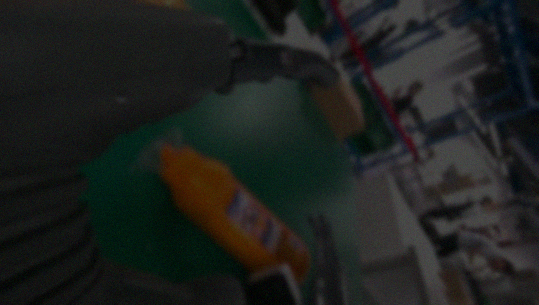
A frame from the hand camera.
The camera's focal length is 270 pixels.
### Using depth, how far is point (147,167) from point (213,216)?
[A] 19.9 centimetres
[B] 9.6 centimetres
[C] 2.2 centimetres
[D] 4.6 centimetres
[B]

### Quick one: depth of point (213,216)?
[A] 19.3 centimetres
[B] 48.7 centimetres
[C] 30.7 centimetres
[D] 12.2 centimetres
[C]

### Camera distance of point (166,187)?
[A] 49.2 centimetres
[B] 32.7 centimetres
[B]

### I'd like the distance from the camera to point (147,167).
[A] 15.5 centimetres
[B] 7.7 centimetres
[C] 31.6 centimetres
[C]

